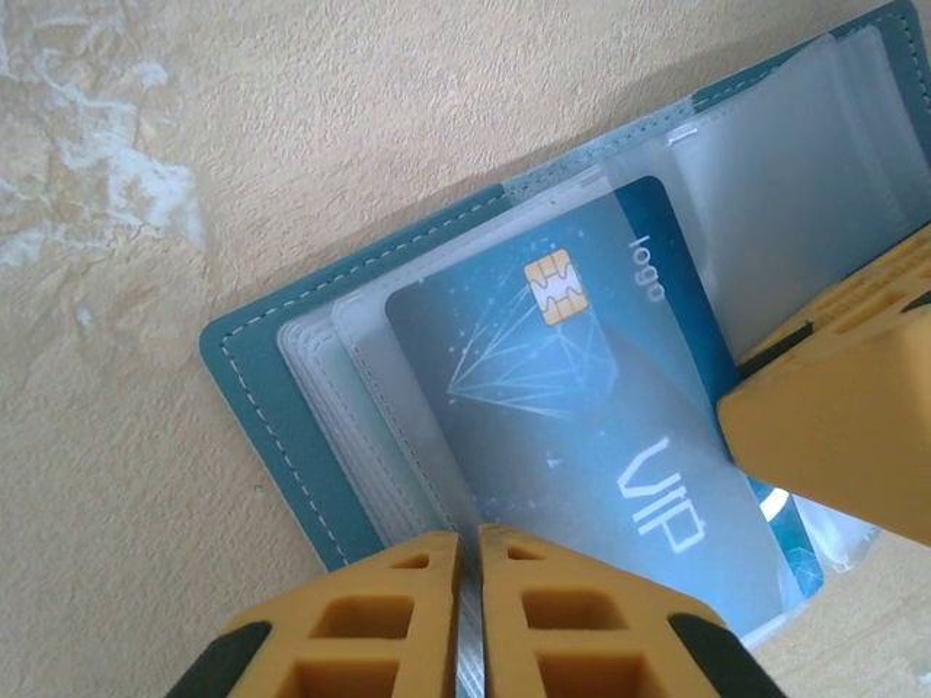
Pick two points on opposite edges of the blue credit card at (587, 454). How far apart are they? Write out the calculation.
Real span ≈ 5.0 cm
Edge pixels: (477, 505), (724, 392)
Apparent span = √((724 − 477)² + (505 − 392)²) = 272 px
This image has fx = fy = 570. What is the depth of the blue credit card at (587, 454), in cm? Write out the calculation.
Depth = focal length × real span / apparent span = 570 × 5.0 / 272 = 10.5 cm
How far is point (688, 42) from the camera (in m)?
0.114
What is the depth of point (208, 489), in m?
0.095
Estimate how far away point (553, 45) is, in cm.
10.7
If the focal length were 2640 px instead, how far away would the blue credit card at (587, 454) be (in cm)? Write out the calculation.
Depth = focal length × real span / apparent span = 2640 × 5.0 / 272 = 48.5 cm
